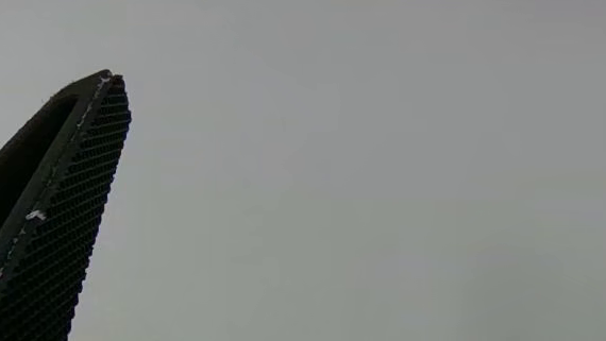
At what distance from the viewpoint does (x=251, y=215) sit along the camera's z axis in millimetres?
288

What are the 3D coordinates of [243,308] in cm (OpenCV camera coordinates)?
(-2.1, 4.9, 25.5)

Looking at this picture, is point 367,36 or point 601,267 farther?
point 367,36

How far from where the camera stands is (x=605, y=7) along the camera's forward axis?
387 mm

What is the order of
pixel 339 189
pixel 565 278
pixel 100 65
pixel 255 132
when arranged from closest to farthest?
pixel 565 278 < pixel 339 189 < pixel 255 132 < pixel 100 65

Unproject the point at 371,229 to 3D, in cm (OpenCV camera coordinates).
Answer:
(2.8, 2.3, 27.8)

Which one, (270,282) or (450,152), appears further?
(450,152)

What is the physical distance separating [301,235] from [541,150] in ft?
0.379

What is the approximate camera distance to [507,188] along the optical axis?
0.290 metres

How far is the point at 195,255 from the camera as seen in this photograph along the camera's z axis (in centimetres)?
27.5

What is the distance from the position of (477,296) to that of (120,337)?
5.02 inches

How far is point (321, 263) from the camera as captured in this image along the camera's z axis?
0.267 metres

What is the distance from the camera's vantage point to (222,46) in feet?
1.241

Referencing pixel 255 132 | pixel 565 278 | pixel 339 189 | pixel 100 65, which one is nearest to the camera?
pixel 565 278

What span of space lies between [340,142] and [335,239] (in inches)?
2.23

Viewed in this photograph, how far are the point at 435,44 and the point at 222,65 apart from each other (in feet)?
0.376

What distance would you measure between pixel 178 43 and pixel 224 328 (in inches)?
7.38

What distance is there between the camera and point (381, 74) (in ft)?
1.154

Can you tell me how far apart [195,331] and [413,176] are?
11.2 centimetres

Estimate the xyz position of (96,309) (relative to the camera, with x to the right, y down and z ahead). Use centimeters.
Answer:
(-7.4, 5.0, 25.9)

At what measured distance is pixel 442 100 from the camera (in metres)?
0.335

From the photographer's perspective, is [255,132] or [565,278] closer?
[565,278]

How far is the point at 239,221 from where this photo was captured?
0.935 feet
